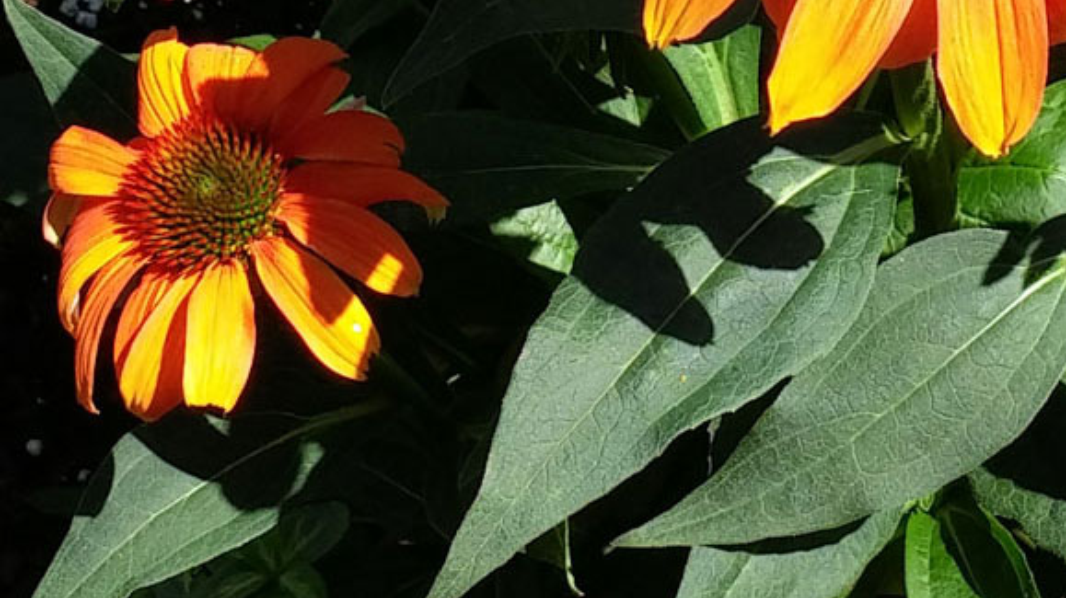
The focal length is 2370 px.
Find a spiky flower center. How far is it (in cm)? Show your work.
Position in the image: (201, 194)
Opposite edges: (127, 229), (278, 159)
Apparent span = √((278 − 127)² + (229 − 159)²) = 166 px
Actual span ≈ 2.9 cm
Depth = focal length × actual span ÷ apparent span = 2370 × 2.9 ÷ 166 = 41.4 cm
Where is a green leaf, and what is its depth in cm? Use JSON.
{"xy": [678, 321], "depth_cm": 38.0}
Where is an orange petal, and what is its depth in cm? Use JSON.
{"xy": [985, 4], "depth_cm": 32.8}
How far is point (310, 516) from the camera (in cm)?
45.4
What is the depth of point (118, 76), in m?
0.442
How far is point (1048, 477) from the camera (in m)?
0.418
